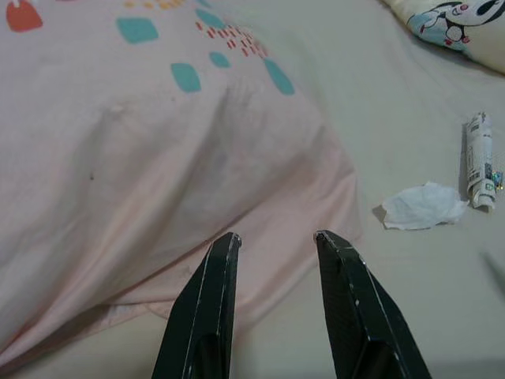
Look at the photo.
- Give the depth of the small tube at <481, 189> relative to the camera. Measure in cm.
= 33.4
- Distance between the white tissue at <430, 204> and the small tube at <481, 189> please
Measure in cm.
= 6.8
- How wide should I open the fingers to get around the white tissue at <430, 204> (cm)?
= 4.1
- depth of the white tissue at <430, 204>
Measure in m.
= 0.316
